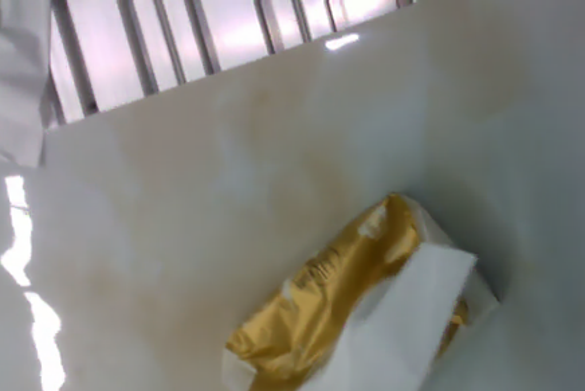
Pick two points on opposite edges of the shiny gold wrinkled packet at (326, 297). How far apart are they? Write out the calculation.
Physical size ≈ 13.4 cm
Edges: (255, 371), (416, 206)
Apparent size = √((416 - 255)² + (371 - 206)²) = 231 px
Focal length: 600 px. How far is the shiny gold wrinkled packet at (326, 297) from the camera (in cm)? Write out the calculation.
Depth = focal length × physical size / apparent size = 600 × 13.4 / 231 = 34.8 cm
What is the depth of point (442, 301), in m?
0.254
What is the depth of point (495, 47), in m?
0.350
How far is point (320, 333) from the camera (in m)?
0.341
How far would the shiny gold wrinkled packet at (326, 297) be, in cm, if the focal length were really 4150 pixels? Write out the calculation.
Depth = focal length × physical size / apparent size = 4150 × 13.4 / 231 = 240.7 cm
